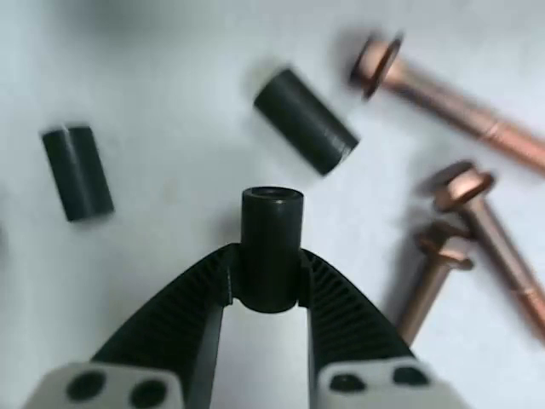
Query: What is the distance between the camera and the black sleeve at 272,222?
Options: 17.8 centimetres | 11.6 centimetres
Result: 11.6 centimetres
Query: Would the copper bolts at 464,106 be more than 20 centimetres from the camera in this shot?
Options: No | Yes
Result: No
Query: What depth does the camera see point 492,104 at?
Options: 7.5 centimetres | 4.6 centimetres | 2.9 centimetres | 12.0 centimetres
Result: 12.0 centimetres
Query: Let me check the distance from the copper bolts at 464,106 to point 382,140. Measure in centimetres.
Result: 2.6 centimetres.
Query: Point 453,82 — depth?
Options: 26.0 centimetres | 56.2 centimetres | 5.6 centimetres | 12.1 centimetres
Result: 12.1 centimetres
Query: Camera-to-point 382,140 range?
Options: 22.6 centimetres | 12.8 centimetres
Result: 12.8 centimetres
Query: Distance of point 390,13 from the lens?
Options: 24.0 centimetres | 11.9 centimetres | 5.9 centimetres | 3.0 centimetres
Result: 11.9 centimetres
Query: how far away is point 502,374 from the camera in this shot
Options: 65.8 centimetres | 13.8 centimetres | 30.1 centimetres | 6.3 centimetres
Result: 13.8 centimetres
